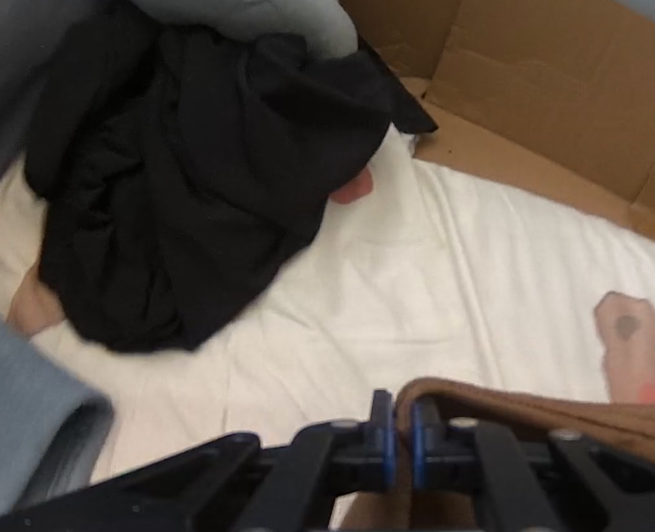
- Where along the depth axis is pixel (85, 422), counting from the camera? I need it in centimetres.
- It's about 22.3 cm away.
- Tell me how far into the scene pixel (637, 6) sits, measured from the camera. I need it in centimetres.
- 38.7 cm from the camera.
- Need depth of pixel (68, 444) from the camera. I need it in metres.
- 0.213 m from the camera.
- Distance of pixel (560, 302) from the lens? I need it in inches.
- The depth is 13.5 in.
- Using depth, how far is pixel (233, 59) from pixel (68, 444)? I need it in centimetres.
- 26.1 cm or so.
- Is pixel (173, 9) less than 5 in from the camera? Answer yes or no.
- no
